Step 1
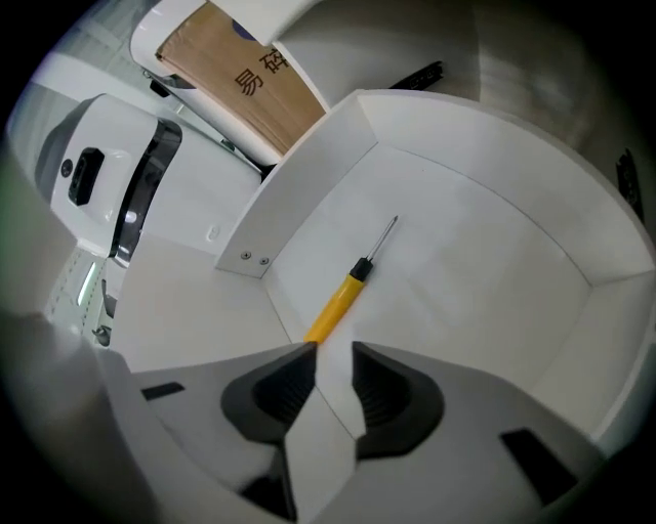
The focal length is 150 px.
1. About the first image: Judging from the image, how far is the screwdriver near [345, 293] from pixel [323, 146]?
16.9 cm
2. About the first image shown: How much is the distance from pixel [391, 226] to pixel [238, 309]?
19.8 cm
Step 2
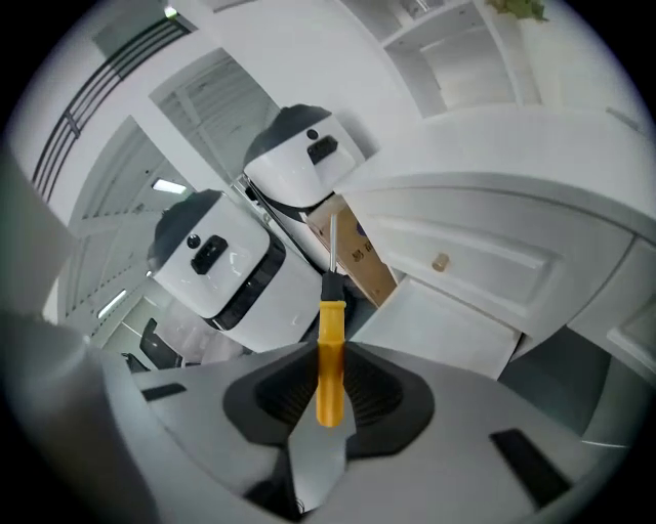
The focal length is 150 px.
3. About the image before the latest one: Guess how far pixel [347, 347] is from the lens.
14.3 cm
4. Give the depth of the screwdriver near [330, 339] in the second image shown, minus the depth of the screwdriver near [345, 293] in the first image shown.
-4.8 cm
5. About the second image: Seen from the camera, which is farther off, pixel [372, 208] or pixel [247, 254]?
pixel [247, 254]
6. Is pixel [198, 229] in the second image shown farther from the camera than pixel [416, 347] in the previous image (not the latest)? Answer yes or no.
yes
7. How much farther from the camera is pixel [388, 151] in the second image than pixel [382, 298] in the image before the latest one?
14.3 cm
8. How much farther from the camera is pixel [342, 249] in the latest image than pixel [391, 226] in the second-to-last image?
35.0 cm
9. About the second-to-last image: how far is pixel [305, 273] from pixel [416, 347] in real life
14.6 cm
